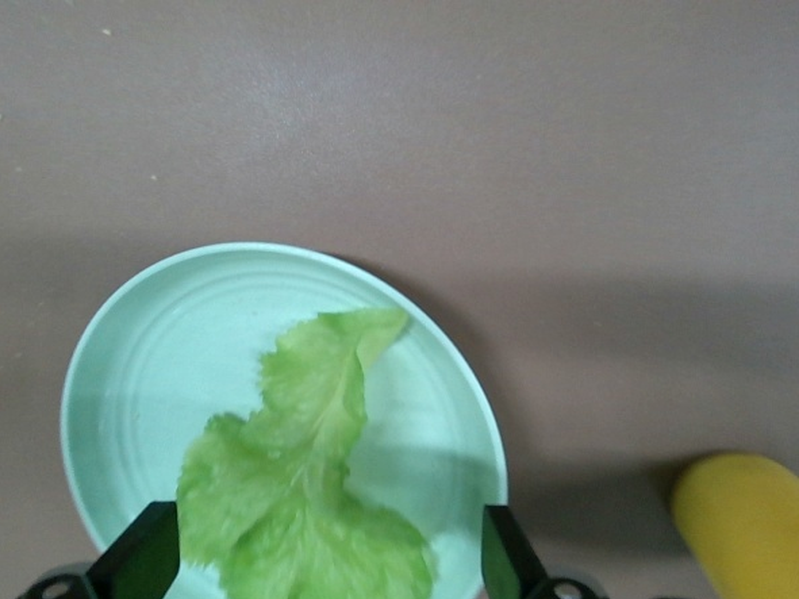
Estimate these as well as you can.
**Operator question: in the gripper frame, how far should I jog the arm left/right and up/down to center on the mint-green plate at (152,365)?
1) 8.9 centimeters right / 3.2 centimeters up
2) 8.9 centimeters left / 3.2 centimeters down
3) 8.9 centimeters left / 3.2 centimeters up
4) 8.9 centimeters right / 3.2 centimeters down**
3

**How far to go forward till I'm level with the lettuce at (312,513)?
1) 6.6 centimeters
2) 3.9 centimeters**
1

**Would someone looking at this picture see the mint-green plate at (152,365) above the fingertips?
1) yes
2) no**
1

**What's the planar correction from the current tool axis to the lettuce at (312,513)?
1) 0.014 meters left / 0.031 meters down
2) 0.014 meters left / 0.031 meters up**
1

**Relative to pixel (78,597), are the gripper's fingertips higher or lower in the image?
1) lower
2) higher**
2

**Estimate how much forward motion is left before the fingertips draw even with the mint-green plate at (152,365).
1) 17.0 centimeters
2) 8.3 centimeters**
2

